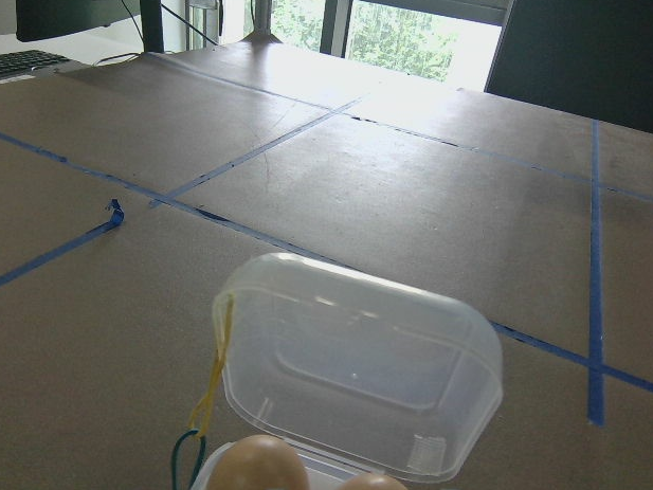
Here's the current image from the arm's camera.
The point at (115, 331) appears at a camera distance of 324 millimeters.
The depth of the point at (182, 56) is 998 millimeters.
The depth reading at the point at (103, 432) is 260 millimeters.
